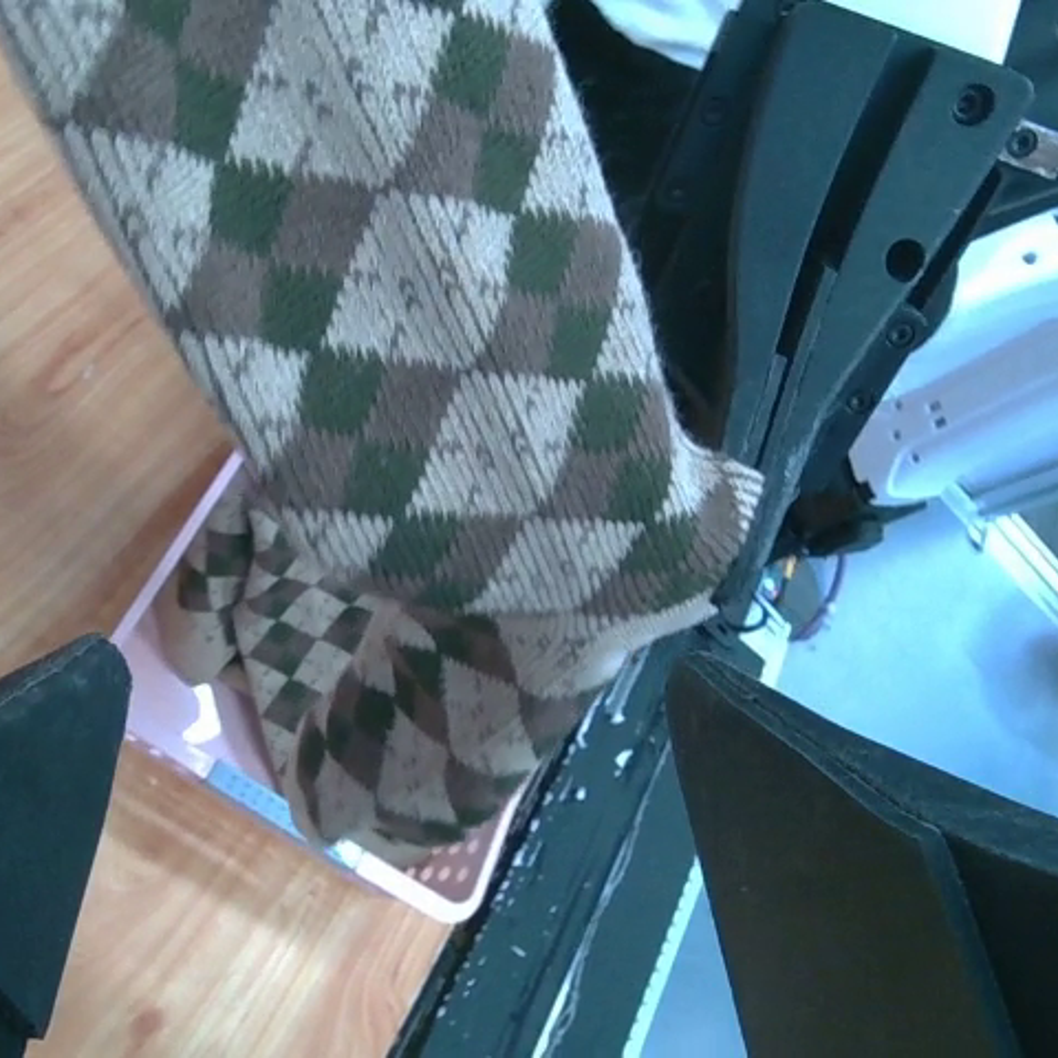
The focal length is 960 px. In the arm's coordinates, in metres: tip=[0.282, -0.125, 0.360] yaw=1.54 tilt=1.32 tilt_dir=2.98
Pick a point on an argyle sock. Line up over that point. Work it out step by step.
Argyle sock: pixel (477, 527)
Going straight down, the gripper lands at: (40, 847)
Gap right in the picture ≈ 0.008 m
Gap up in the picture ≈ 0.019 m
Picture right, in the arm's axes = (cos(yaw), sin(yaw)) = (cos(1.54), sin(1.54)) = (0.031, 1.000)
Picture up, in the arm's axes = (-sin(yaw), cos(yaw)) = (-1.000, 0.031)
Move = gap right * picture right + gap up * picture up = 0.008 * (0.031, 1.000) + 0.019 * (-1.000, 0.031) = (-0.019, 0.009) m
Goal = tip + move = (0.282, -0.125) + (-0.019, 0.009) = (0.263, -0.116) m
Length of the move = sqrt((-0.019)^2 + 0.009^2) = 0.021 m
Already lined up (within 0.02 m)? 0.021 >= 0.02, so no
